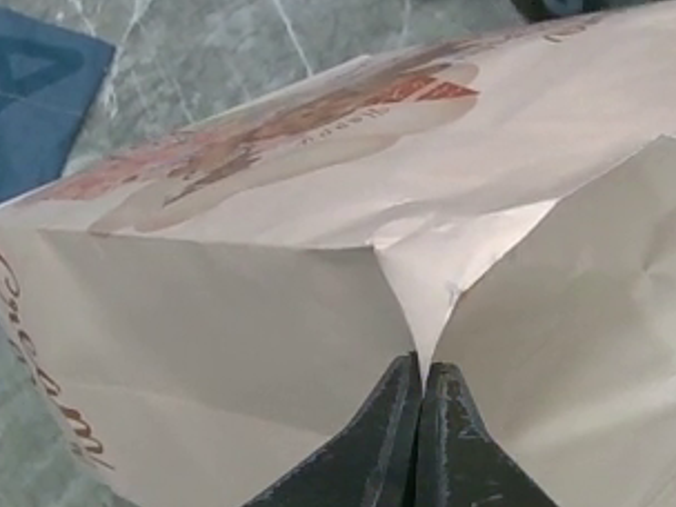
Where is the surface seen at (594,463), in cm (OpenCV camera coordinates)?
(7.0, 5.8, 23.0)

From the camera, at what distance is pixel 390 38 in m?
0.532

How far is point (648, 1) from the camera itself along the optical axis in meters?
0.405

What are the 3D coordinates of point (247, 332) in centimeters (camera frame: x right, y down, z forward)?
(-1.8, 1.6, 18.1)

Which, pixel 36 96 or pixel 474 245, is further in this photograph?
pixel 36 96

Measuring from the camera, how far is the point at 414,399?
0.123 metres

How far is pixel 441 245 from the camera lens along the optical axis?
0.436 feet

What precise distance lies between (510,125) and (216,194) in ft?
0.217

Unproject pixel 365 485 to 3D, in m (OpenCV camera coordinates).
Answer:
(0.003, 0.024, 0.091)

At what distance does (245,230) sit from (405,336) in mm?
44

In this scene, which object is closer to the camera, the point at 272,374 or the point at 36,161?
the point at 272,374

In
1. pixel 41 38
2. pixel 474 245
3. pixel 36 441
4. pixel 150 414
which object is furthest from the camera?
pixel 41 38

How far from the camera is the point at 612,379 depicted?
24.3 centimetres

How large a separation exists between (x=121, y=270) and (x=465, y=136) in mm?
86

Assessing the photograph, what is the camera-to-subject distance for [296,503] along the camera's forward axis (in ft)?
0.285

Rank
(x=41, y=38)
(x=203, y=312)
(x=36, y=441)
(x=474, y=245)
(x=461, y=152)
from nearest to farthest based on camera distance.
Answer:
1. (x=474, y=245)
2. (x=461, y=152)
3. (x=203, y=312)
4. (x=36, y=441)
5. (x=41, y=38)

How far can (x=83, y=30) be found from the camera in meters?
0.488

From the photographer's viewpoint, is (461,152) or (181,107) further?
(181,107)

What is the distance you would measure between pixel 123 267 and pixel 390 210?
81mm

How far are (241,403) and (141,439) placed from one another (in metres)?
0.058

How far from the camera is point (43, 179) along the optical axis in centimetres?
44.0

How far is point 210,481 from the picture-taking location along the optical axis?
0.227m

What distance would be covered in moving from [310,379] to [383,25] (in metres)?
0.398
